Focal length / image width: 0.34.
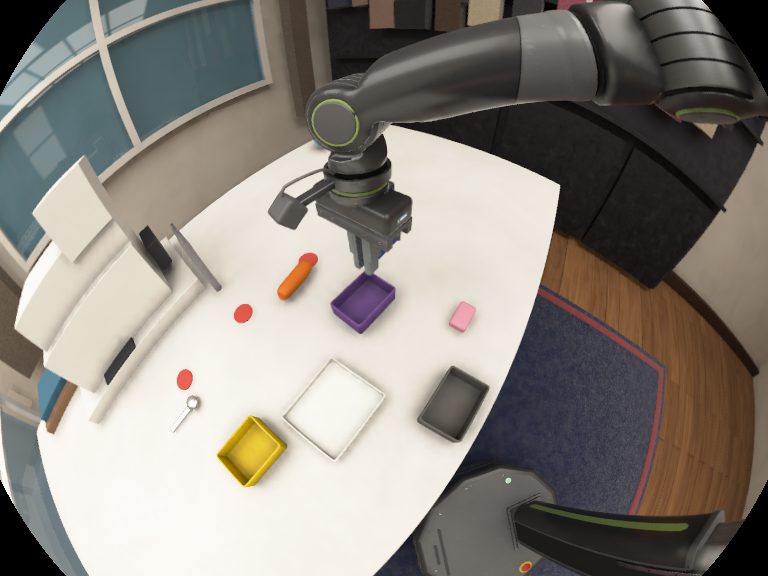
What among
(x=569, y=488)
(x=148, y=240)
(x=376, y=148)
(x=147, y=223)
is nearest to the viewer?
(x=376, y=148)

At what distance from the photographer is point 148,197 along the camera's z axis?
46.27 inches

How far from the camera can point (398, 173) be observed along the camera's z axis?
67.0cm

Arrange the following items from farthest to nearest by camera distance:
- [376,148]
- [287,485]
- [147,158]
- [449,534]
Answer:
[147,158]
[449,534]
[287,485]
[376,148]

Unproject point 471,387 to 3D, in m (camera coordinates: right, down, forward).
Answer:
(0.128, 0.145, 0.344)

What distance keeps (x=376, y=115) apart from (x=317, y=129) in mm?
51

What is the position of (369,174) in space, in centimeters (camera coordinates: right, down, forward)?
(-1.3, -10.5, 22.3)

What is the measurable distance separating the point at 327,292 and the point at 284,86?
2192 mm

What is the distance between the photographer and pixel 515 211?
58.0 centimetres

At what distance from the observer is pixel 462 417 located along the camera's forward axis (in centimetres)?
32.0

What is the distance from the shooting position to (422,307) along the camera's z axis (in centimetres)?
42.7

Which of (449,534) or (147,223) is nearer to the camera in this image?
(449,534)

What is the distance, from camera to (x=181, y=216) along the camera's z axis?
149.0 centimetres

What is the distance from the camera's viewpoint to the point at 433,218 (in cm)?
55.6

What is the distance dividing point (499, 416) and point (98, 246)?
1.344 metres

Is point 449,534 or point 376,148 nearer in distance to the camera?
point 376,148

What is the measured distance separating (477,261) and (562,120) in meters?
1.359

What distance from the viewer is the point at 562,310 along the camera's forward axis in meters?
1.214

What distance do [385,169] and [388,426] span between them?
31.8 centimetres

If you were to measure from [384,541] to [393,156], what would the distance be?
898mm

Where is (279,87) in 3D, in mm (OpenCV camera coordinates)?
(-869, -1668, 1574)

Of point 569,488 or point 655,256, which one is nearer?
point 569,488

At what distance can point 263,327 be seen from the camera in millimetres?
407
